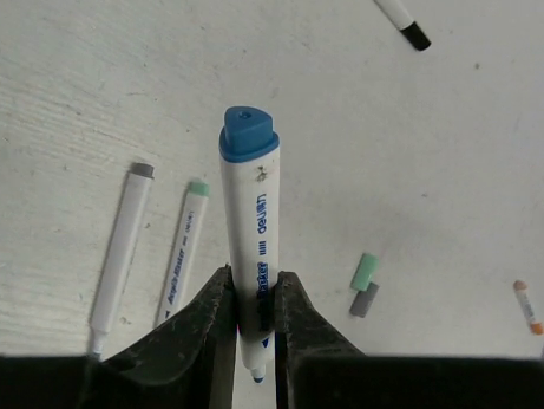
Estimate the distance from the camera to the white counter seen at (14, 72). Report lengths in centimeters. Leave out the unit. 21.4
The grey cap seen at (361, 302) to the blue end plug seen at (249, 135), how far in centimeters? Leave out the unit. 30.7
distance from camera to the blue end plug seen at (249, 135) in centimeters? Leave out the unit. 10.1
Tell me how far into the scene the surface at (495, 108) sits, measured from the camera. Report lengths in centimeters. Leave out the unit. 48.6
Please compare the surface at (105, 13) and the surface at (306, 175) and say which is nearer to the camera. surface at (105, 13)
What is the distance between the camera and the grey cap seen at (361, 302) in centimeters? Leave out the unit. 38.2
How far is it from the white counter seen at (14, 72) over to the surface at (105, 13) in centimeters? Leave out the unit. 5.4
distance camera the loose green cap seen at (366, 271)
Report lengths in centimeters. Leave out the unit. 37.9
